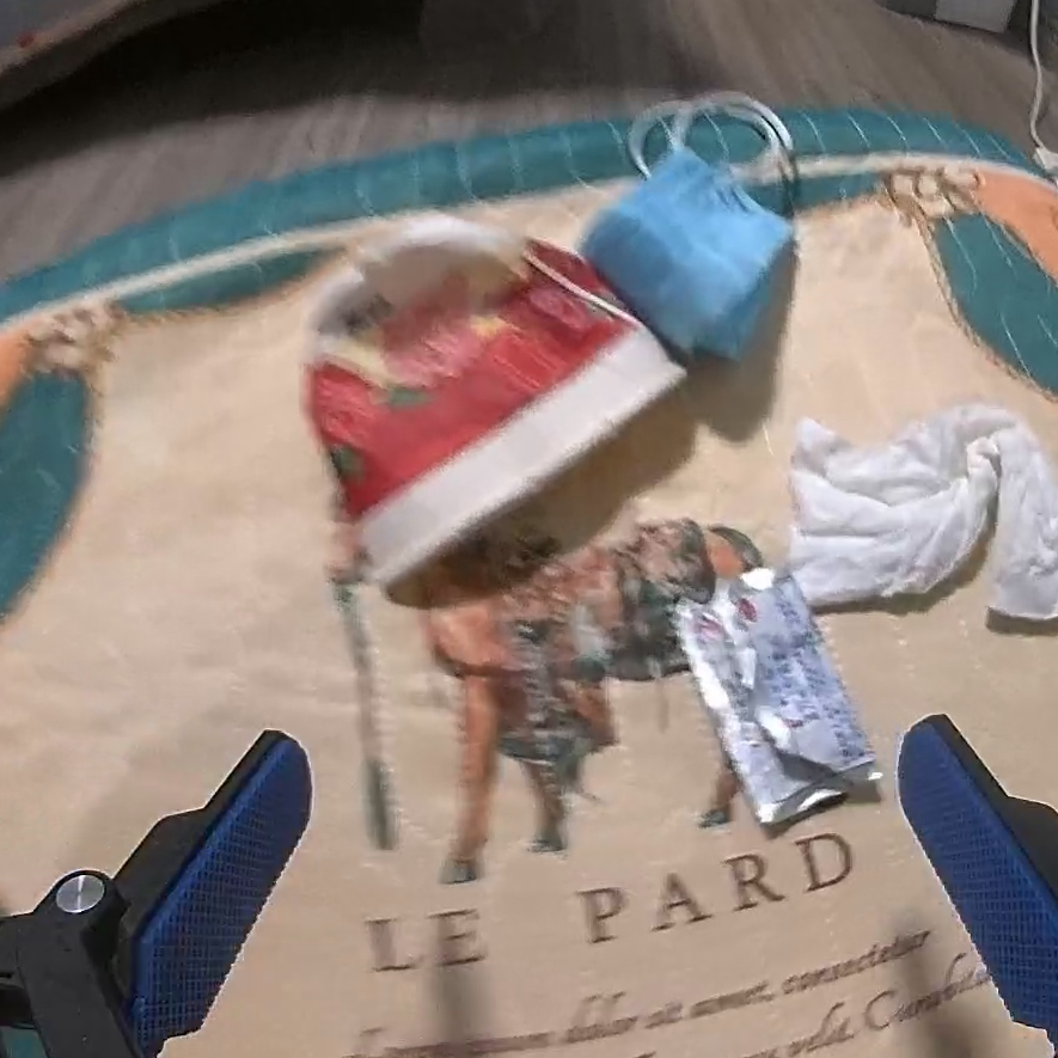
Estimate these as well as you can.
**closer one? the blue face mask near (690, 254) / the silver foil packet near (770, 685)**
the silver foil packet

**Tell me how wide the silver foil packet near (770, 685) is.**
3.1 cm

**Let me know the depth of the patterned rug near (670, 1046).**
13.2 cm

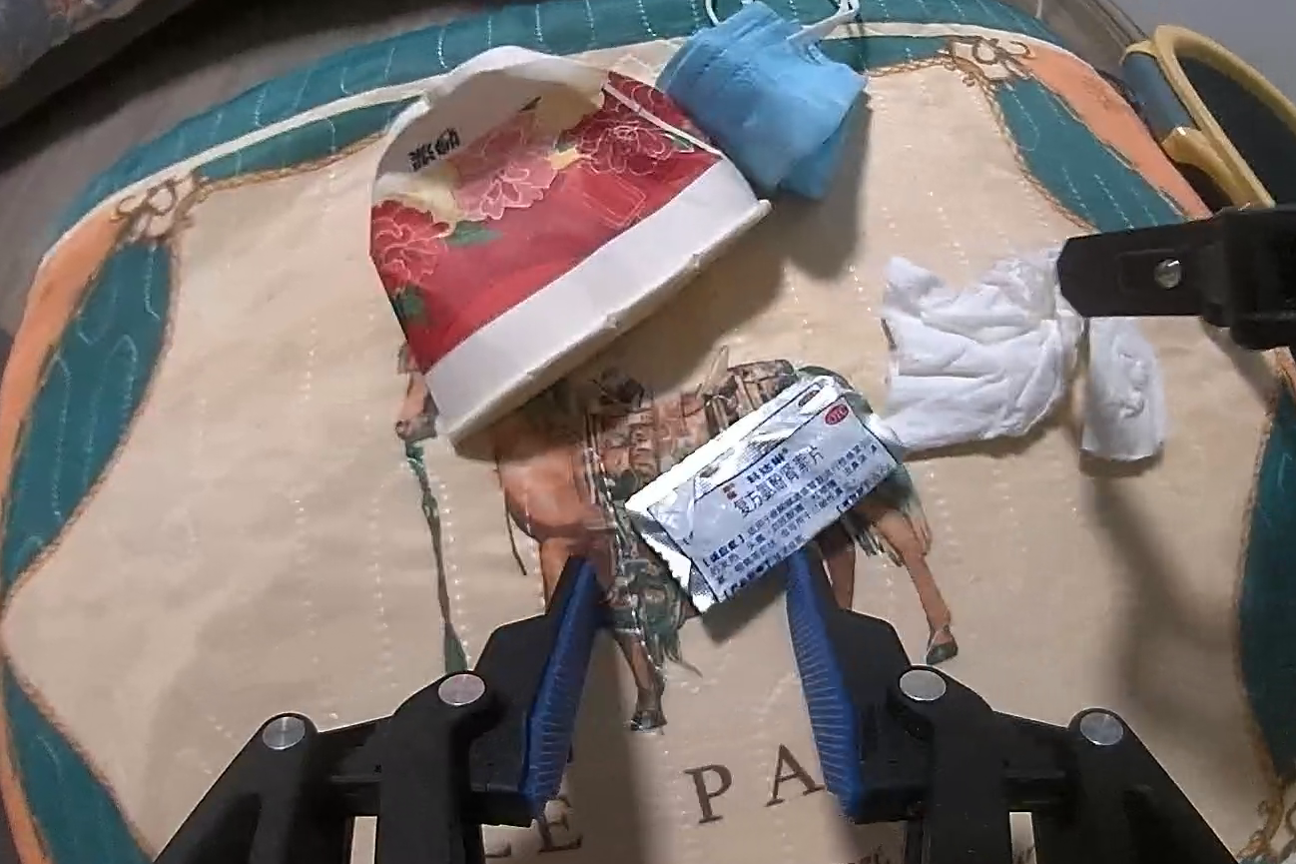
**Tell me how wide the thin silvery wrapper near (731, 510) is.**
2.9 cm

**Let me know the depth of the thin silvery wrapper near (731, 510).**
12.3 cm

